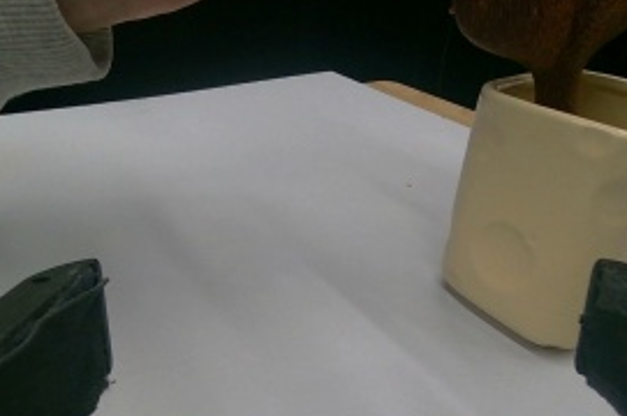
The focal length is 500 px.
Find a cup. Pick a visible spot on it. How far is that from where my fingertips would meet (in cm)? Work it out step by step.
Where the fingertips would meet: at (339, 283), depth ≈ 11.2 cm
Cup: at (577, 188), depth ≈ 18.9 cm
Ahead = object depth − fingertip depth = 18.9 − 11.2 = 7.7 cm
Right of the fingertips ≈ 9.6 cm
Down from the fingertips ≈ -3.0 cm
Distance = √(ahead² + right² + down²) = √(7.7² + 9.6² + (-3.0)²) = 12.7 cm
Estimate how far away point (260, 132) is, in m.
0.460
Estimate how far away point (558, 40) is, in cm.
19.6
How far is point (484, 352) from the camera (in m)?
0.235
